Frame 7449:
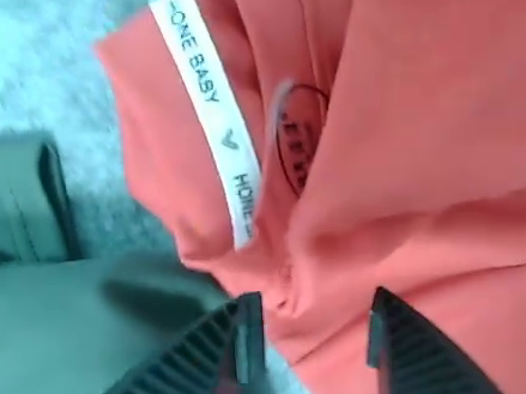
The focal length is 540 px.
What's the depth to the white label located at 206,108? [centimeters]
13.5

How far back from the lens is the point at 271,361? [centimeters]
18.0

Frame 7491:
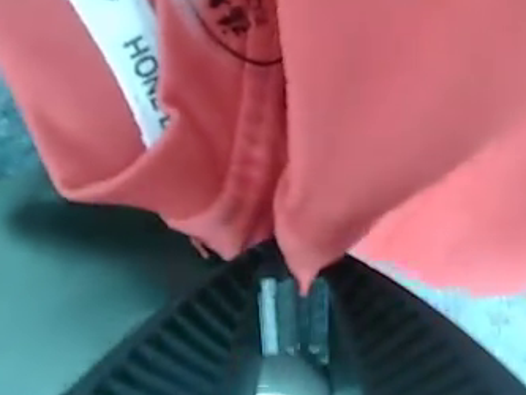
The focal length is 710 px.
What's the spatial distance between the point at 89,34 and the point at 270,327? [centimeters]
5.4

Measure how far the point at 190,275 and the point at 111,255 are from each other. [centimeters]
1.4

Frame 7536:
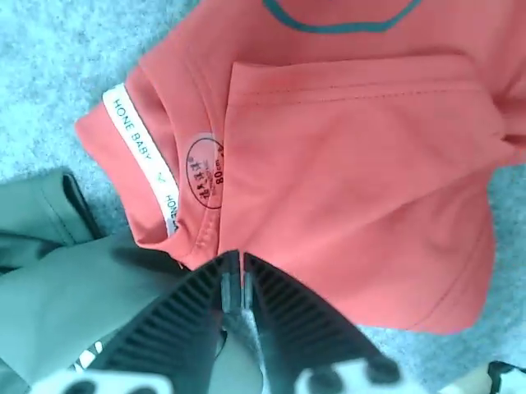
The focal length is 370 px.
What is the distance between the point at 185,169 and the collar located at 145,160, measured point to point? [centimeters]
1.7

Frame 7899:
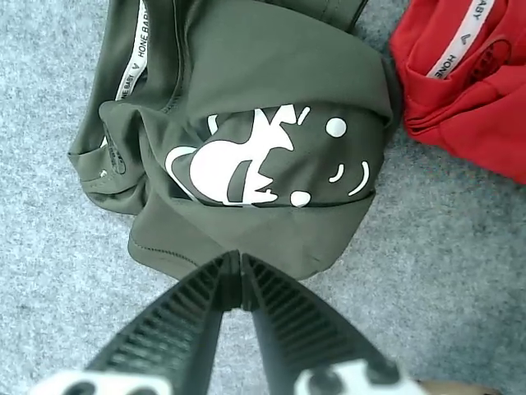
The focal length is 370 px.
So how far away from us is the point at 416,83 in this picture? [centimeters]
18.8

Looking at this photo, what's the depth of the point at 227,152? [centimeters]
19.2

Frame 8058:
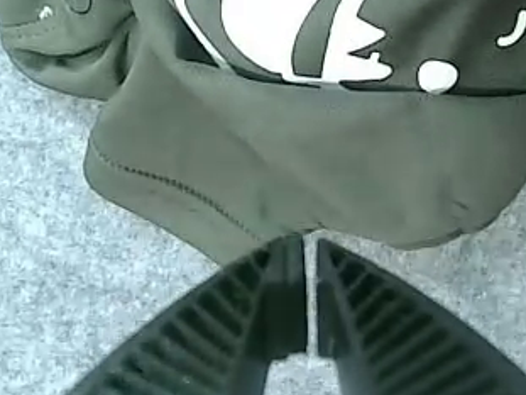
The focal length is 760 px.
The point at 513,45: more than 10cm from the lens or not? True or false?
true

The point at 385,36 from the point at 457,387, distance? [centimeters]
11.7

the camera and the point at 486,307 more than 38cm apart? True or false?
false

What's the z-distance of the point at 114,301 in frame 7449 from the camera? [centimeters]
14.1

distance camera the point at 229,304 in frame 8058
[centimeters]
11.5

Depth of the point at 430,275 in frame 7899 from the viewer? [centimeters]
23.2

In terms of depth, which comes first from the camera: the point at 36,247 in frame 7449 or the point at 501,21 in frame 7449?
point at 501,21 in frame 7449

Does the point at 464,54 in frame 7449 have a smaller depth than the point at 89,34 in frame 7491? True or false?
false

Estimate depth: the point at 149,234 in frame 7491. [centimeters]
13.1

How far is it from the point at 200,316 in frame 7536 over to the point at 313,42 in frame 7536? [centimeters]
12.2

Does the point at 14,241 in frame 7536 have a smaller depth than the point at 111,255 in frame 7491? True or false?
false

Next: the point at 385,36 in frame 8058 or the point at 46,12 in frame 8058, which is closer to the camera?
point at 385,36 in frame 8058

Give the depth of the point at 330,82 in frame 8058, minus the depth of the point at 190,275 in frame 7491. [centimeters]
7.7

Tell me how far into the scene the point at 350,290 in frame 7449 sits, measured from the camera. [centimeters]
15.0

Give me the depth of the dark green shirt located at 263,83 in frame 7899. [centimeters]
18.8

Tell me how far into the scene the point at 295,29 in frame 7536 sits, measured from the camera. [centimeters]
15.7

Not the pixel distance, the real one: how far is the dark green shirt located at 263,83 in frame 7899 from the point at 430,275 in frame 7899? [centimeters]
15.5

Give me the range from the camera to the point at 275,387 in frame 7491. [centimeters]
13.9

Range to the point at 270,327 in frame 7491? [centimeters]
11.9

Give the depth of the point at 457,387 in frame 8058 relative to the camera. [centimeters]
9.4

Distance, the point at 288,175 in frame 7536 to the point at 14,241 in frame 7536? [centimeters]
14.6

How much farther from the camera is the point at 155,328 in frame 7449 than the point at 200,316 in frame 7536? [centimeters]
4.5

